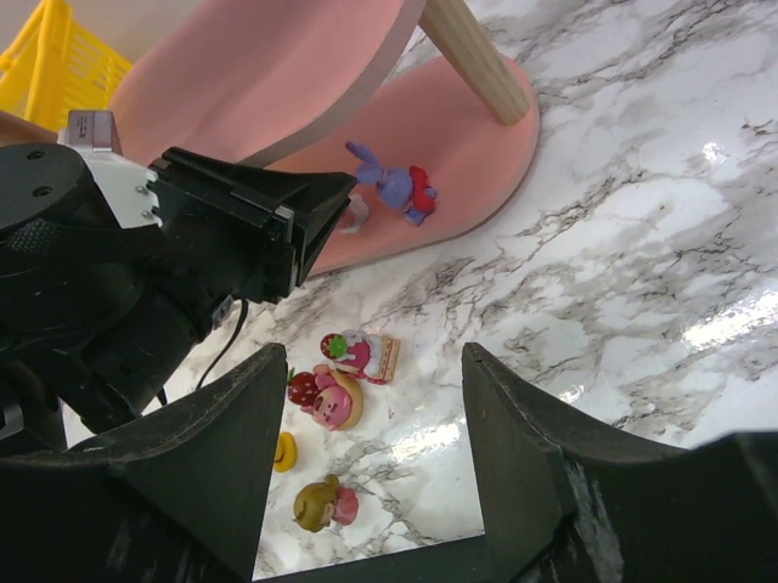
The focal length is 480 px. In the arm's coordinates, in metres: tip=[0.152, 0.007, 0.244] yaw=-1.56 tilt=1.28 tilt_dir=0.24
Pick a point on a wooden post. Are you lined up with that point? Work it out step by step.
Wooden post: pixel (450, 23)
Where the gripper would land if lowered vertically: (590, 407)
Offset right in the picture ≈ -0.010 m
Offset up in the picture ≈ 0.217 m
Picture right, in the arm's axes = (cos(yaw), sin(yaw)) = (cos(-1.56), sin(-1.56)) = (0.011, -1.000)
Picture up, in the arm's axes = (-sin(yaw), cos(yaw)) = (1.000, 0.011)
Move = offset right × picture right + offset up × picture up = -0.010 × (0.011, -1.000) + 0.217 × (1.000, 0.011) = (0.217, 0.012) m
New position = tip + move = (0.152, 0.007) + (0.217, 0.012) = (0.369, 0.019) m
Distance to move = √(0.217² + 0.012²) = 0.217 m
Lined up (within 0.02 m)? 0.217 ≥ 0.02, so no
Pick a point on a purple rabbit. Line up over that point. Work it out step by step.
Purple rabbit: pixel (406, 191)
Where the gripper would land if lowered vertically: (590, 407)
Offset right in the picture ≈ -0.101 m
Offset up in the picture ≈ 0.172 m
Picture right, in the arm's axes = (cos(yaw), sin(yaw)) = (cos(-1.56), sin(-1.56)) = (0.011, -1.000)
Picture up, in the arm's axes = (-sin(yaw), cos(yaw)) = (1.000, 0.011)
Move = offset right × picture right + offset up × picture up = -0.101 × (0.011, -1.000) + 0.172 × (1.000, 0.011) = (0.171, 0.103) m
New position = tip + move = (0.152, 0.007) + (0.171, 0.103) = (0.323, 0.110) m
Distance to move = √(0.171² + 0.103²) = 0.200 m
Lined up to begin with (within 0.02 m)? 0.200 ≥ 0.02, so no
